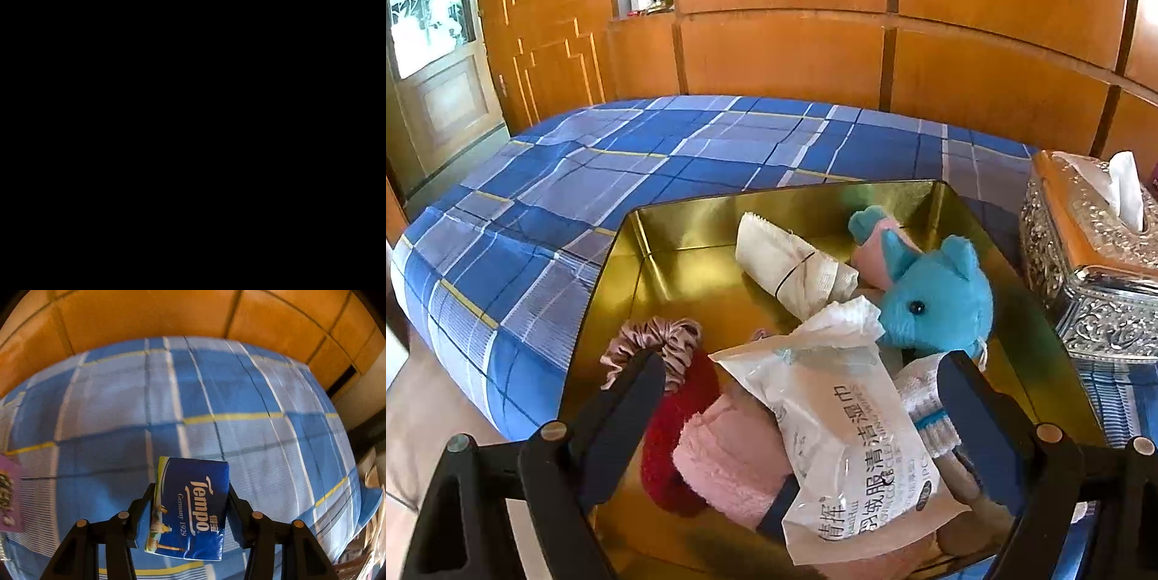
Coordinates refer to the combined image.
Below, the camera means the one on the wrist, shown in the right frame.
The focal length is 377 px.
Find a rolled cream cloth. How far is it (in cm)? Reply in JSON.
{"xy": [797, 264], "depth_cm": 25.1}
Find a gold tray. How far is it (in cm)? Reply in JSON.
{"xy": [657, 248], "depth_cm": 32.1}
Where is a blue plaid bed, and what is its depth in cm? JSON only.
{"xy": [657, 163], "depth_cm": 46.6}
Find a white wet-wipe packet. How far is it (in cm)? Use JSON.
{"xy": [852, 444], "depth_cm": 12.7}
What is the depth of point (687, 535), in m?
0.153
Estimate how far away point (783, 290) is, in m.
0.248
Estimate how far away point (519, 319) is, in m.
0.263
